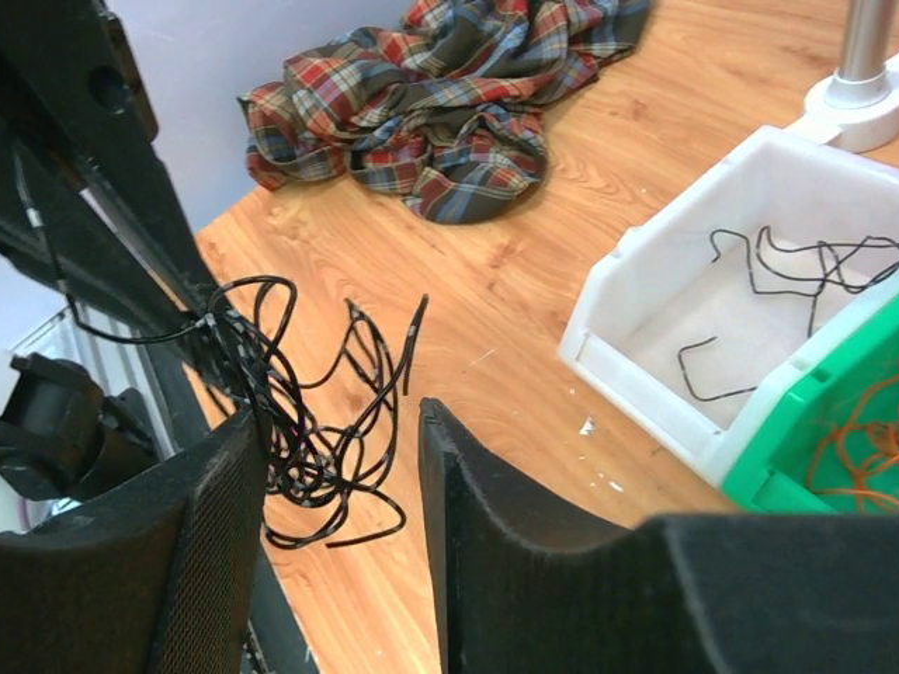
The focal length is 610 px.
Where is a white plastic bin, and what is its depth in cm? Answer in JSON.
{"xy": [663, 298], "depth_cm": 40.0}
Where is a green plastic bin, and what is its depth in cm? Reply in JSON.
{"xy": [767, 476], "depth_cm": 28.5}
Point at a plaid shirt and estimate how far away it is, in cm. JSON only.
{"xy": [403, 108], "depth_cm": 55.2}
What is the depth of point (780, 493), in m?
0.283
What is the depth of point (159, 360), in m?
0.616
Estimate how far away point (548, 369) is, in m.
0.420
